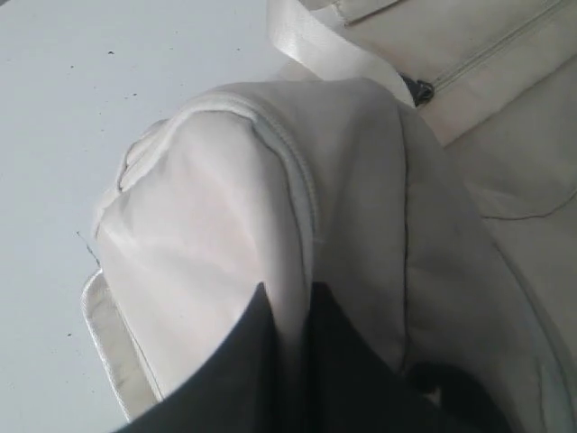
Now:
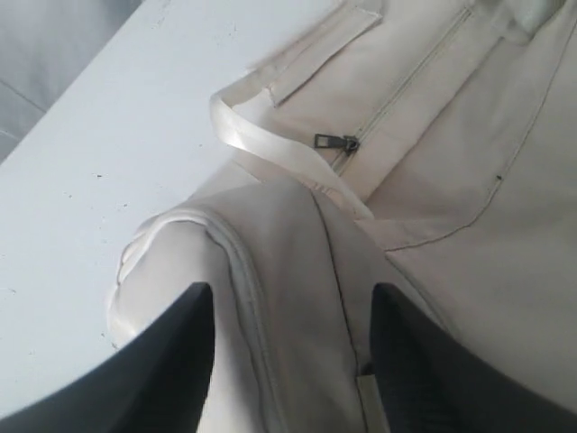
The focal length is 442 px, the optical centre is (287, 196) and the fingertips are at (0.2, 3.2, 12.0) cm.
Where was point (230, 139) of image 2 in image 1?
[283, 45]
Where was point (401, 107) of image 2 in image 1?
[493, 65]
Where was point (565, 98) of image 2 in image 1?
out of view
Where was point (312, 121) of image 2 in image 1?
[385, 53]
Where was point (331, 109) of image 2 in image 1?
[411, 47]
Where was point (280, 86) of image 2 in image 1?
[353, 5]
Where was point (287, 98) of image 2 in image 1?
[361, 19]
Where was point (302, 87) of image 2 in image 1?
[381, 11]
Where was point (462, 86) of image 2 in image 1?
[565, 62]
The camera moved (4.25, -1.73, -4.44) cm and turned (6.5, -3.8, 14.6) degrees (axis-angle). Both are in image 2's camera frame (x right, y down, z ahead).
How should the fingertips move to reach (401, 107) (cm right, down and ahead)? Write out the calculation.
Same point in image 1: (493, 65)
Lens distortion: small
Corrected for the turn = (493, 65) rotated by (-6.5, 3.8, -14.6) degrees = (488, 64)
Parallax in x = 488 - 401 = 87 px
Pixels from centre = 488 - 287 = 201 px
Depth = (focal length * move right - pixels from centre * move ahead) / parallax = (442 * 4.25 - 201 * (-4.44)) / 87 = (1878.5 - (-892.44)) / 87 = 2770.94 / 87 = 31.8 cm
Right of the camera = (x - centre x) * depth / focal length = (401 - 287) * 31.8 / 442 = 8.2 cm
Down from the camera = (y - centre y) * depth / focal length = (107 - 196) * 31.8 / 442 = -6.4 cm
From the fingertips = (right, down, depth) - fingertips = (8.2, -6.4, 31.8) - (0.2, 3.2, 12.0) = (8.0, -9.6, 19.8) cm
Between the fingers? no
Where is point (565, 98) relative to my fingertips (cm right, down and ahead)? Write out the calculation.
Same point in image 1: out of view, so can't triangulate
Depth by eye ~ 29.3 cm
Right of the camera ~ 18.2 cm
Down from the camera ~ -6.4 cm
From the fingertips = (right, down, depth) - fingertips = (18.2, -6.4, 29.3) - (0.2, 3.2, 12.0) = (18.0, -9.6, 17.3) cm
Between the fingers? no
